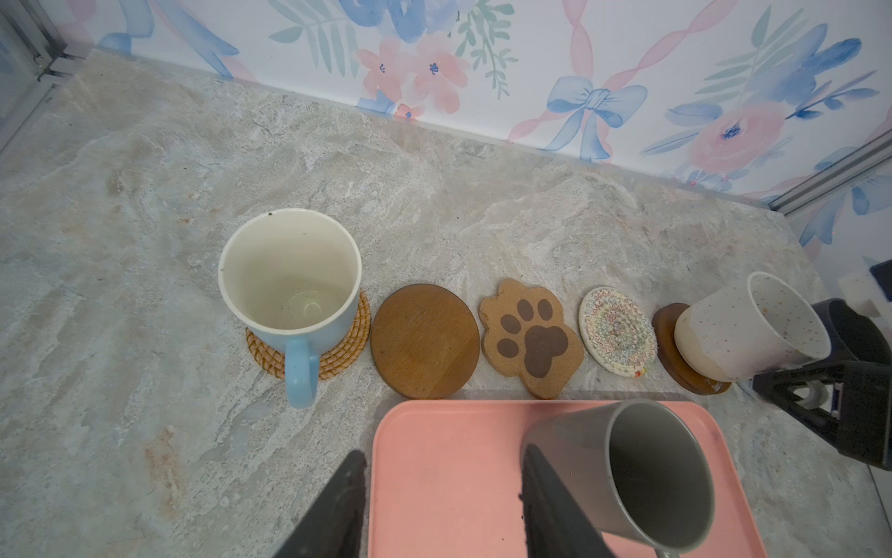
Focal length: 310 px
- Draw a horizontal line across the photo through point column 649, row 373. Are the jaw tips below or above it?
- In the photo, the jaw tips are below point column 649, row 373.
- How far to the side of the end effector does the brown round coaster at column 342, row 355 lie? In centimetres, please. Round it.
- Left 9 centimeters.
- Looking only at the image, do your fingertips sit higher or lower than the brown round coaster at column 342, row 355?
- The fingertips are lower in the image.
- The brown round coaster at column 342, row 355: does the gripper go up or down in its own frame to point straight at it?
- Move the gripper down.
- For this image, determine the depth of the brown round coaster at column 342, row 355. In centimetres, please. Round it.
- ~28 centimeters.
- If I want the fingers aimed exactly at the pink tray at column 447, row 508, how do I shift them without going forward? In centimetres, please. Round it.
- Right 1 centimeter and down 18 centimeters.
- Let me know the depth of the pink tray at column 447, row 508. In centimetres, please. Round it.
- ~26 centimeters.
